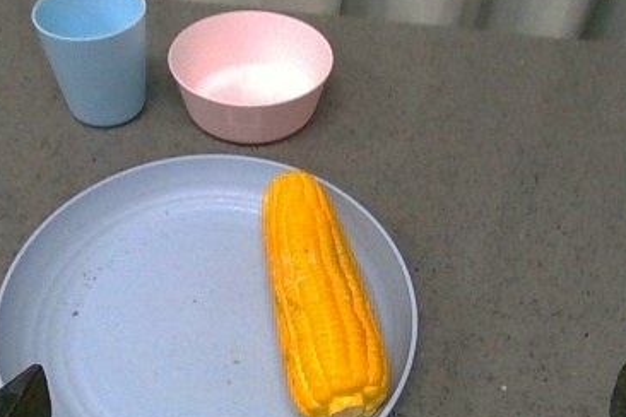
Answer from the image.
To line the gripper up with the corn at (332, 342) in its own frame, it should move 1 in right and 5 in down.
